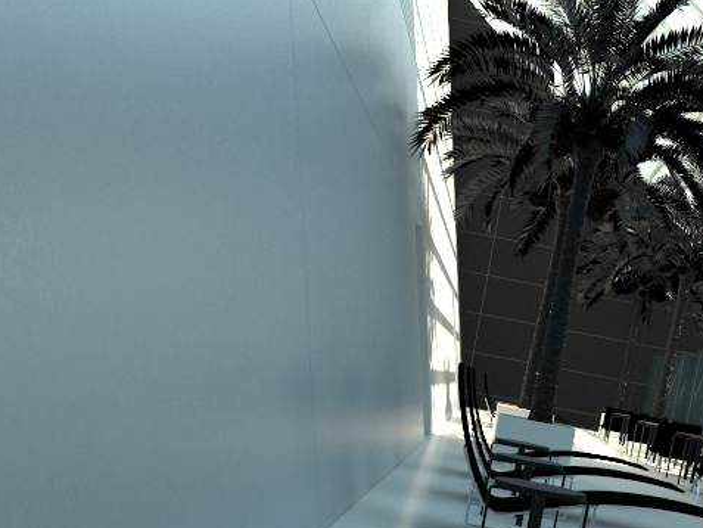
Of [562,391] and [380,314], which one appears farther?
[562,391]

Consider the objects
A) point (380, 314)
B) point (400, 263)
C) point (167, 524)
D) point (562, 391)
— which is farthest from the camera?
point (562, 391)

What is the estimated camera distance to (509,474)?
11354 mm

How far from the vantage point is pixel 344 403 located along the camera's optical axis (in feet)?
29.9

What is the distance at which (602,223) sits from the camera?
41198 mm

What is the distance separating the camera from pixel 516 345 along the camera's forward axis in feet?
135

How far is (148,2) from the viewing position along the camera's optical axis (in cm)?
449

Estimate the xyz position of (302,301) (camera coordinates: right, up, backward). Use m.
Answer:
(-0.27, -0.22, -7.44)

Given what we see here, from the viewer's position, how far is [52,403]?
321 cm

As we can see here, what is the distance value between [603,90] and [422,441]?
5304mm

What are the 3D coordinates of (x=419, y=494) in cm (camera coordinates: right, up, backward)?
(55, -193, -1083)

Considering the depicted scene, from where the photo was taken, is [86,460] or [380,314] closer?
[86,460]

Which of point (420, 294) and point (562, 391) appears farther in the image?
point (562, 391)

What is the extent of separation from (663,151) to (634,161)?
76cm

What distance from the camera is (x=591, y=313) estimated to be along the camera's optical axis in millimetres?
40993

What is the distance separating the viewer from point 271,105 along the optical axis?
6.83 m

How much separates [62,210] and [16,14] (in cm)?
47

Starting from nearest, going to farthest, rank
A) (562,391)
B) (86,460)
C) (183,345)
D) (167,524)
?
(86,460) → (167,524) → (183,345) → (562,391)

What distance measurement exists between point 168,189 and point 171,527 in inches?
44.8

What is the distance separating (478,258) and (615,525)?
3061 cm

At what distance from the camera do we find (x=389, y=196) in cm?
1437

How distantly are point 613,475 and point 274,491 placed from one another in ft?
17.4

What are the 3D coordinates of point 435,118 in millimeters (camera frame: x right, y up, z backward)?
(1061, 1757, -16640)
